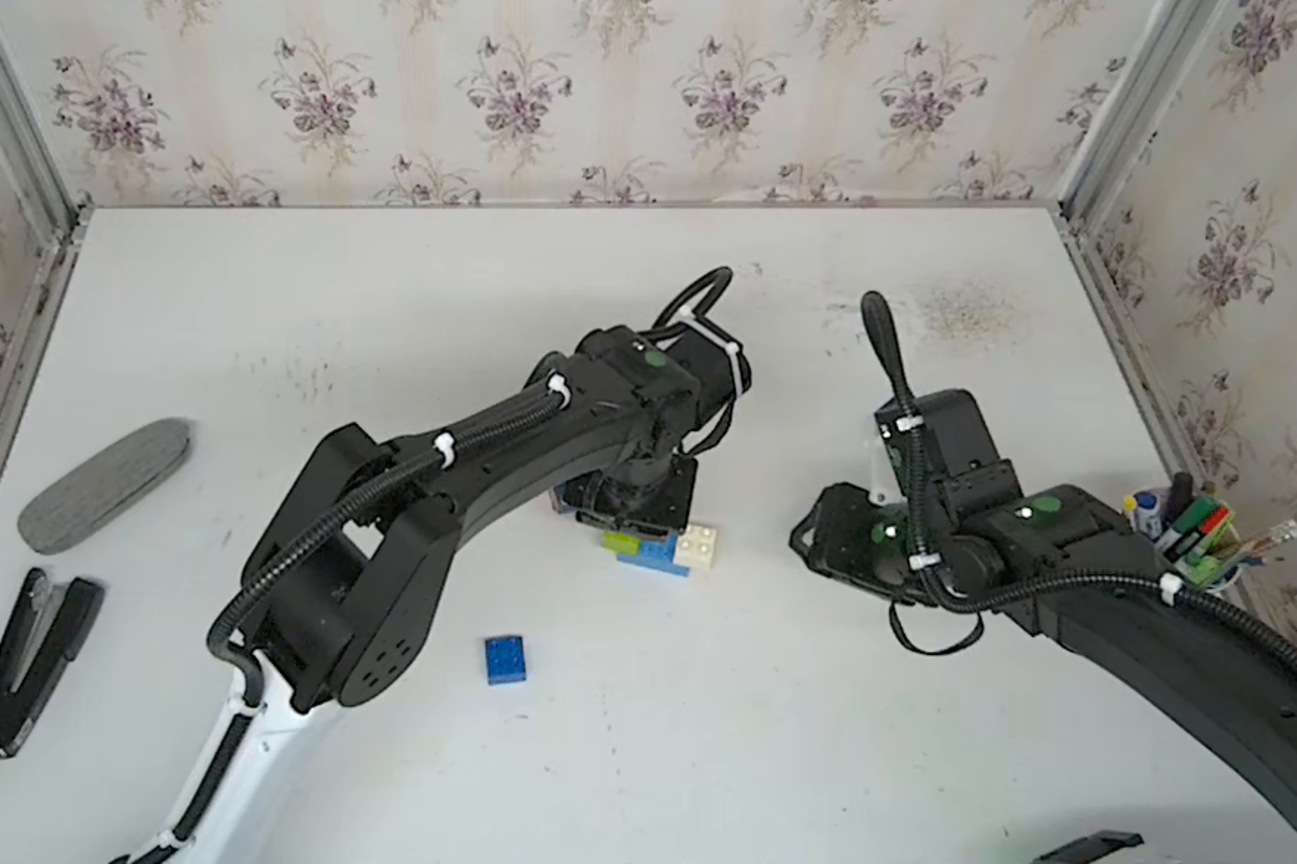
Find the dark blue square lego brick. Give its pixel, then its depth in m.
(505, 652), 0.877 m
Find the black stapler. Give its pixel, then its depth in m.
(53, 623), 0.880 m
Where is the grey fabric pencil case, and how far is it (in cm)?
(89, 493), 94.6 cm
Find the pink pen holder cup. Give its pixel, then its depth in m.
(1200, 540), 0.848 m
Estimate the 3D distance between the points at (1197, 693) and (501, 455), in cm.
36.1
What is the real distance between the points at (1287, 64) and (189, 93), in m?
1.06
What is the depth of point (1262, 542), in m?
0.81
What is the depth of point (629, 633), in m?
0.91
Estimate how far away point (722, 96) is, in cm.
116.0
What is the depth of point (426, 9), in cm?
107.9
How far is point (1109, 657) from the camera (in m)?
0.56
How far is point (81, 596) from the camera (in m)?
0.90
